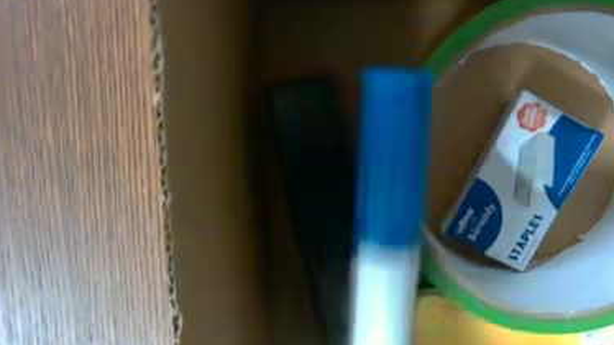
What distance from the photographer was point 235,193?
138 mm

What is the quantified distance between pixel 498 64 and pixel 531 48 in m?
0.011

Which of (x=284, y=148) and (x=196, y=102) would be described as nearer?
(x=196, y=102)

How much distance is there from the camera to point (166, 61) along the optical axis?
8.8 centimetres

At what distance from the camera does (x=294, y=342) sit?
19.3cm

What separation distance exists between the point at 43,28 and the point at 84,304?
100 mm

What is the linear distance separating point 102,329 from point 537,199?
163 mm

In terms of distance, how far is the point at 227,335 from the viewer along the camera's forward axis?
4.82 inches

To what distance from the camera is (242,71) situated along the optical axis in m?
0.151

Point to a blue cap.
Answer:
(389, 232)

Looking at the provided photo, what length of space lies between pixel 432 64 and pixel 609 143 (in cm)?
8.2

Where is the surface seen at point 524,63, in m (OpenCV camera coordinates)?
(0.071, -0.035, 0.170)

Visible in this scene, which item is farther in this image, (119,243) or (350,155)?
(119,243)

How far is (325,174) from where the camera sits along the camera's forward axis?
15.5 cm

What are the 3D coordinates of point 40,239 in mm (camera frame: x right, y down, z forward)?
(-97, 25, 201)

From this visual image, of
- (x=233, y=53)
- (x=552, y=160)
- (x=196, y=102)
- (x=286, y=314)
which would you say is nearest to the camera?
(x=196, y=102)

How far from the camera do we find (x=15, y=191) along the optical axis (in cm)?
20.0

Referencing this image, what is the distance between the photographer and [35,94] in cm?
19.6
